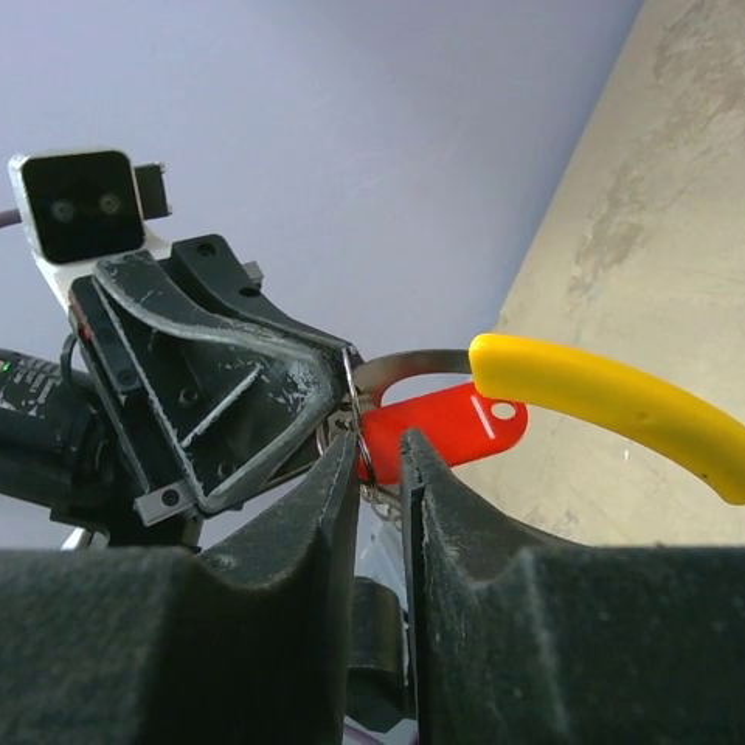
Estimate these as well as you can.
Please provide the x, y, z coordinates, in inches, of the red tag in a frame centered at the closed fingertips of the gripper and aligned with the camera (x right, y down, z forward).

(0.9, -0.2, 0.0)

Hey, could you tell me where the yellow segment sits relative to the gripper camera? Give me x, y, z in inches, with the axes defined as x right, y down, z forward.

(1.7, 0.1, 5.1)

